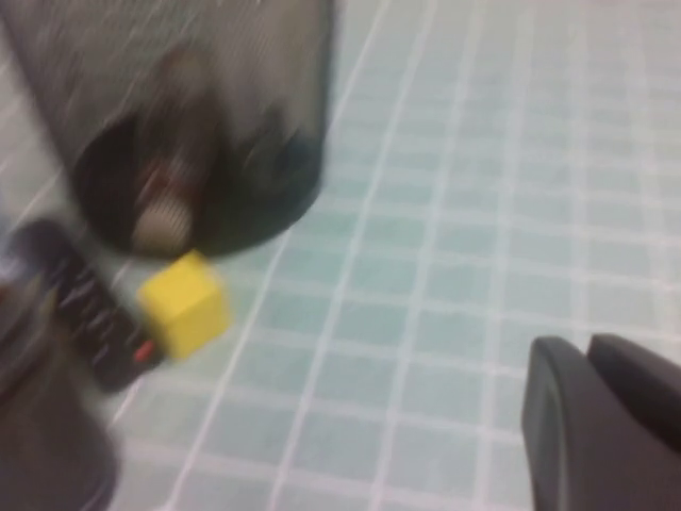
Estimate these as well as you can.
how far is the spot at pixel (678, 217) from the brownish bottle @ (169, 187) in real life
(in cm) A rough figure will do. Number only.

34

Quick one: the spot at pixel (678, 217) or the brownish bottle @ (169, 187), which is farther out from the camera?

spot at pixel (678, 217)

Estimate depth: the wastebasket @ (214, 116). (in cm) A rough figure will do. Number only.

35

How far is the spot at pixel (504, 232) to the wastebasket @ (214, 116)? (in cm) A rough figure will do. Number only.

21

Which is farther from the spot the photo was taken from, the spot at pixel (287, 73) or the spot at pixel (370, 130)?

spot at pixel (370, 130)

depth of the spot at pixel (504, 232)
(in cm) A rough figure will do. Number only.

45

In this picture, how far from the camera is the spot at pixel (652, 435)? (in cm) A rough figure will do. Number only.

9

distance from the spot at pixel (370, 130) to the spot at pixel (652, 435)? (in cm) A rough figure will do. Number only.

47

